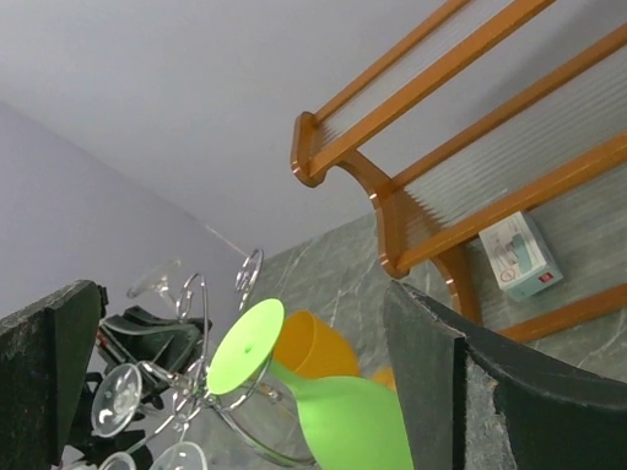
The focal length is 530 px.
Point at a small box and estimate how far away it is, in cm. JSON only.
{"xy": [528, 274], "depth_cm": 56.3}
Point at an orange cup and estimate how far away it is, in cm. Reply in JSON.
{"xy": [314, 351], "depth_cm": 61.2}
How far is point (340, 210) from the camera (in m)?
0.975
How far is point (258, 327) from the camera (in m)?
0.360
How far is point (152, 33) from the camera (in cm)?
76.1
